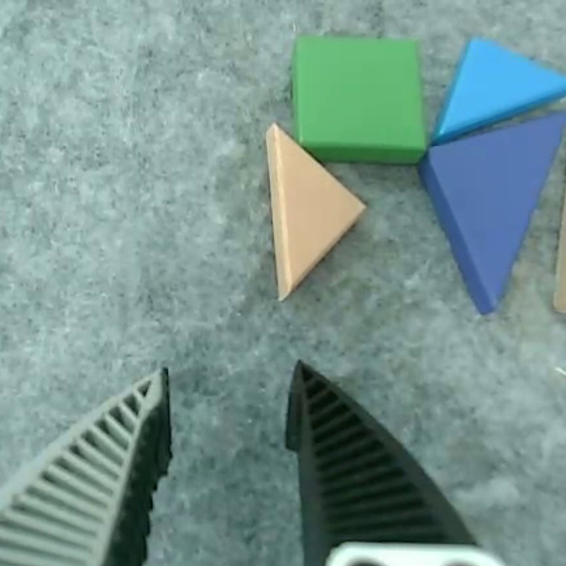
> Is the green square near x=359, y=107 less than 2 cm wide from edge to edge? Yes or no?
No
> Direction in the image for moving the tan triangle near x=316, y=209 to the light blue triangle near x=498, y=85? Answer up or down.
up
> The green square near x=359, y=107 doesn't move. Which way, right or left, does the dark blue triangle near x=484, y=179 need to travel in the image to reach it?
left
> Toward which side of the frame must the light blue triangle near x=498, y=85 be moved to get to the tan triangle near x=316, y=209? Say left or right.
left
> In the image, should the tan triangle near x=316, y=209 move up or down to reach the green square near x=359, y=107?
up
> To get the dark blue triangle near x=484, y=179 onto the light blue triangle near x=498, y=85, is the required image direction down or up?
up
